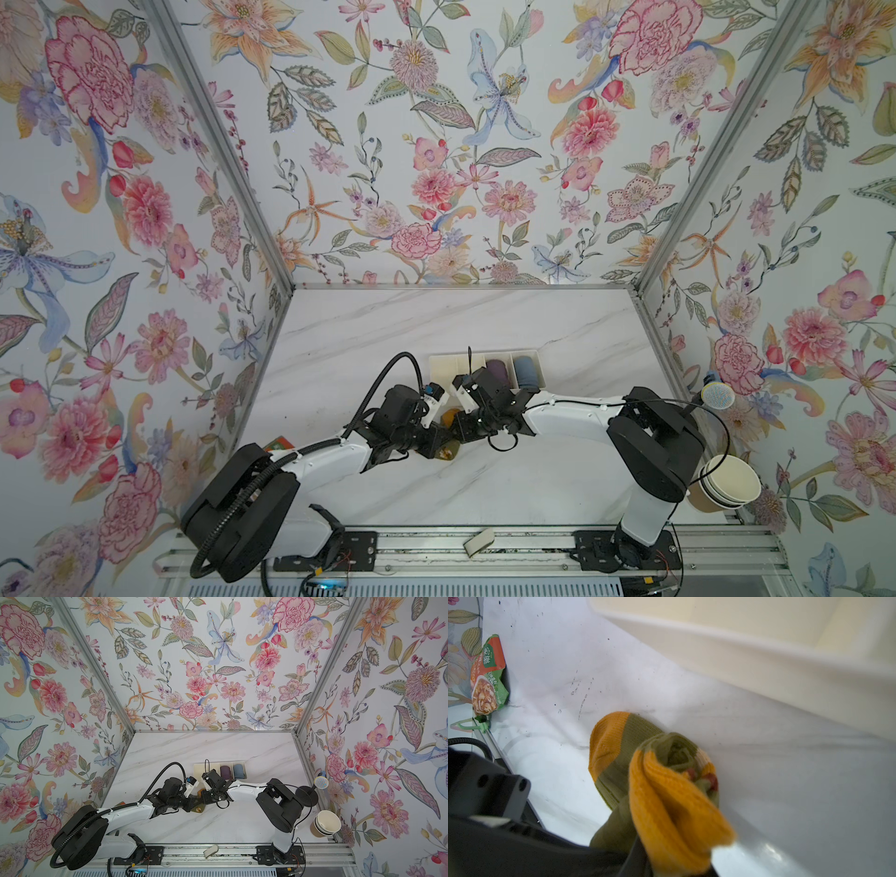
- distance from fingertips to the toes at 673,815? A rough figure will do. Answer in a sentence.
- The fingertips are 4cm from the toes at 673,815.
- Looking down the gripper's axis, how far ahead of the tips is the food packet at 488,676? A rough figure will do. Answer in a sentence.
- The food packet at 488,676 is 23cm ahead.
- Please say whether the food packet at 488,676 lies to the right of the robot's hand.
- nope
